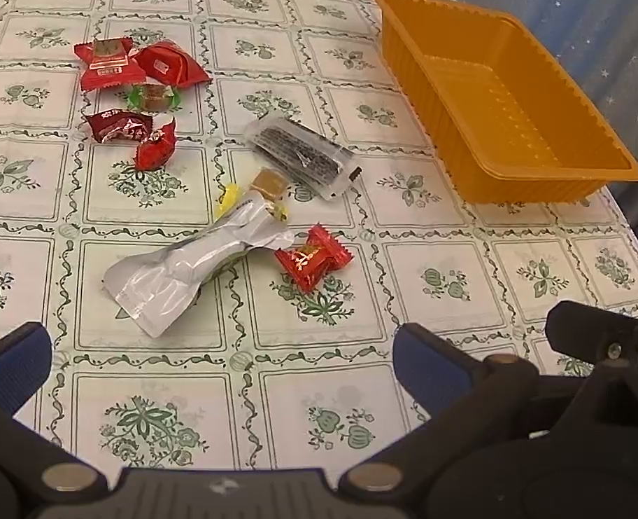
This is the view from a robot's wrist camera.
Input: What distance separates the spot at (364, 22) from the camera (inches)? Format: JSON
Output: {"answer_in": 21.7}
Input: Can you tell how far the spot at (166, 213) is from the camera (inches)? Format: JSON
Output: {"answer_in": 12.9}
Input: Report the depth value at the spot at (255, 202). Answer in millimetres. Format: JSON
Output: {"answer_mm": 324}
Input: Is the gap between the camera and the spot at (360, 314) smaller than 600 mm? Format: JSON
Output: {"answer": true}
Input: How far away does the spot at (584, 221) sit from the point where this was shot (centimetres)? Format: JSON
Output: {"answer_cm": 46.0}
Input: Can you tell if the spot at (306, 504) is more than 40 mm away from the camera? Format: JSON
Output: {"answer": true}
